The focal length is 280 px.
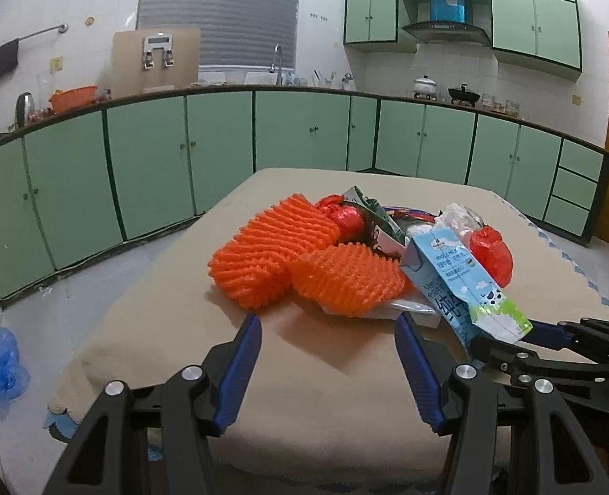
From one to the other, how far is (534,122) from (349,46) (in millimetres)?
2051

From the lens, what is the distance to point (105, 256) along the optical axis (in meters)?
1.21

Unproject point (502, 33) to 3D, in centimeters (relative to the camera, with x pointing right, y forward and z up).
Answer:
(151.0, 128.5, 171.0)

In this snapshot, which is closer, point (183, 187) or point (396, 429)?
point (396, 429)

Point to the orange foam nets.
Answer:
[282, 254]

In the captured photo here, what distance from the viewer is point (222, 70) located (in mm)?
1742

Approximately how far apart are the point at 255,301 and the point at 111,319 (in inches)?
5.64

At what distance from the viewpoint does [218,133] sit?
4.724 ft

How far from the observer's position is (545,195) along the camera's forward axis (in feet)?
4.91

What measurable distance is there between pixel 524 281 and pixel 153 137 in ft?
4.95

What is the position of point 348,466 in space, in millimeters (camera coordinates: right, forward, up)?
(23, 126, -129)

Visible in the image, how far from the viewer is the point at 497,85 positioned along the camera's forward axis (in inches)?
70.82

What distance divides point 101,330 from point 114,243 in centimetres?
133.0

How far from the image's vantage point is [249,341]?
4.09 inches

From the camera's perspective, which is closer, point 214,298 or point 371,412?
point 371,412

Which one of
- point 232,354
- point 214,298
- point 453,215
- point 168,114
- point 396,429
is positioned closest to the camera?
point 232,354

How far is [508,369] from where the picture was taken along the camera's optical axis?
0.12 metres

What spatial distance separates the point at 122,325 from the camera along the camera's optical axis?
0.20m
